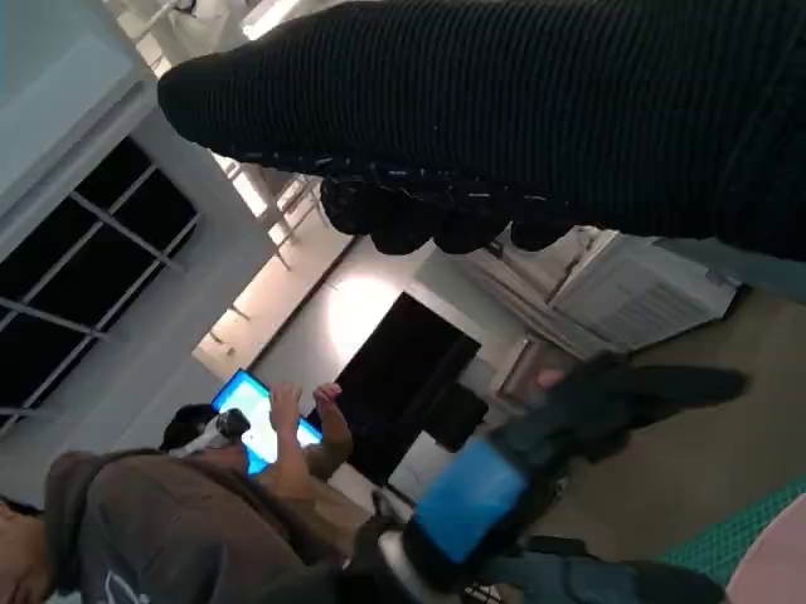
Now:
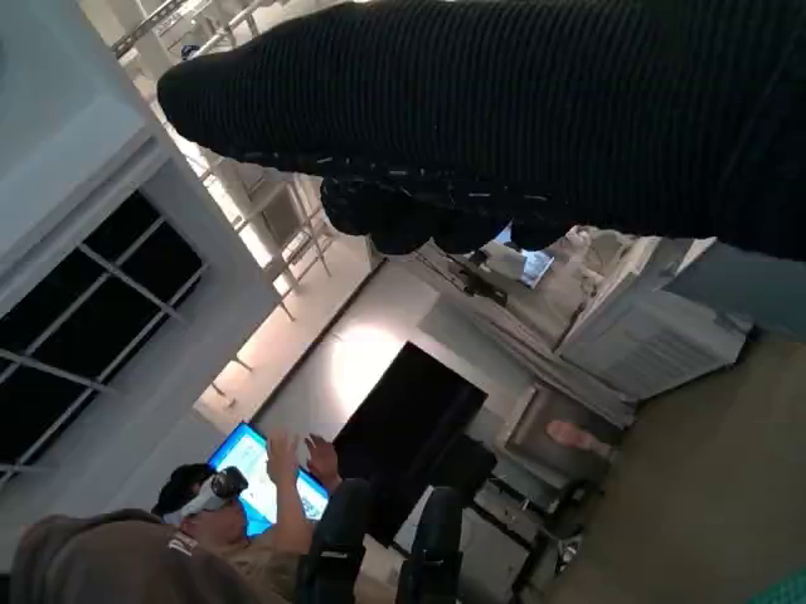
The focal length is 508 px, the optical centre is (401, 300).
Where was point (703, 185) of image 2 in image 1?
on the gripper
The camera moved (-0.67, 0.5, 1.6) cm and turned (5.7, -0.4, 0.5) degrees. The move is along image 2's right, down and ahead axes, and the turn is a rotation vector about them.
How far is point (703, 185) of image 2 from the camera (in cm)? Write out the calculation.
In image 1: it moves with the camera, so can't triangulate
Depth ≈ 5.4 cm
